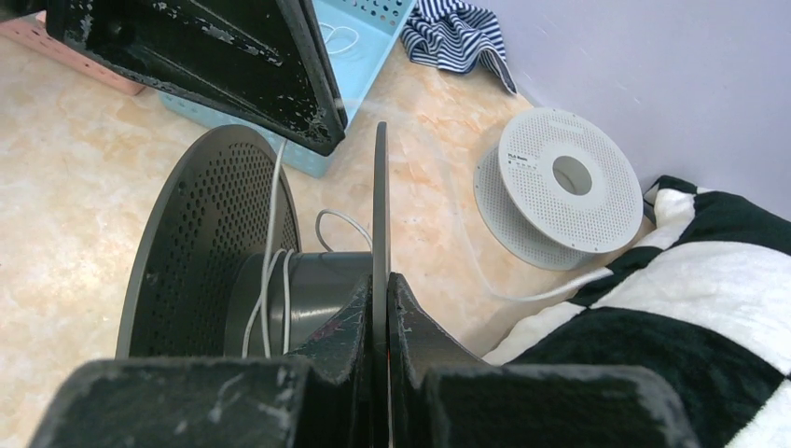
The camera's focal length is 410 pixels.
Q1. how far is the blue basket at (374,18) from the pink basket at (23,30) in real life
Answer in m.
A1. approximately 0.391 metres

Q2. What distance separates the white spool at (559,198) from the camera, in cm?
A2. approximately 45.9 centimetres

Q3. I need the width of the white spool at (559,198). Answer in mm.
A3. approximately 182 millimetres

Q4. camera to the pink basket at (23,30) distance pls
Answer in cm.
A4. approximately 39.3 centimetres

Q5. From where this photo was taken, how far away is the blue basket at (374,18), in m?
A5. approximately 0.565 metres

